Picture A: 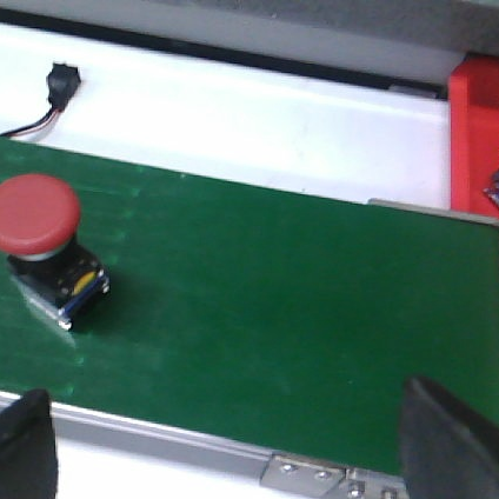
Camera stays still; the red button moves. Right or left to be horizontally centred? right
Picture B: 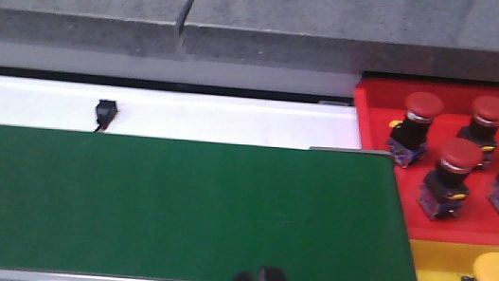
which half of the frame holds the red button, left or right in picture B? right
